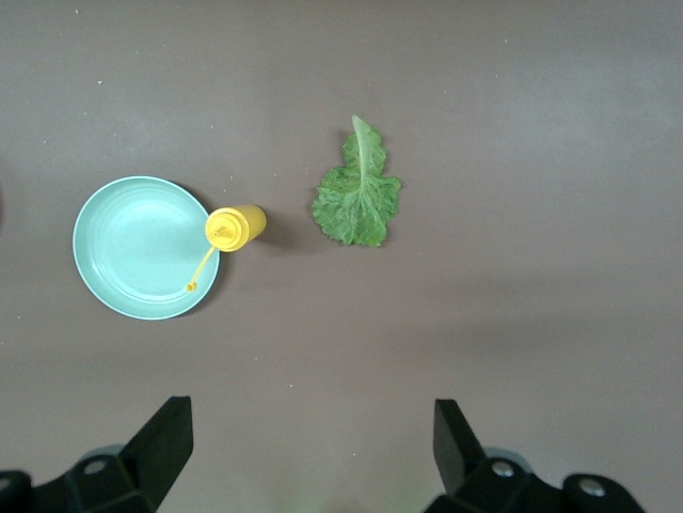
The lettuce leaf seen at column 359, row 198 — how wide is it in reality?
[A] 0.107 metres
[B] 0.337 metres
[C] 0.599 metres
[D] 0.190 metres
[A]
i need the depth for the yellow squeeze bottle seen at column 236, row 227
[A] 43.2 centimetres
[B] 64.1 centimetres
[A]
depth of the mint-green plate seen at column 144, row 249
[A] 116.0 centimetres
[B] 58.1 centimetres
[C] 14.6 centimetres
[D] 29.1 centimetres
[B]
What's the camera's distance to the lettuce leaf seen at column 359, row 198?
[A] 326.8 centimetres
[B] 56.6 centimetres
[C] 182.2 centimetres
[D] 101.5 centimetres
[B]
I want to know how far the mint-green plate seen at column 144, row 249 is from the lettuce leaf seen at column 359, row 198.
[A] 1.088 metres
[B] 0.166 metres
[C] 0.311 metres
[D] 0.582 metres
[C]
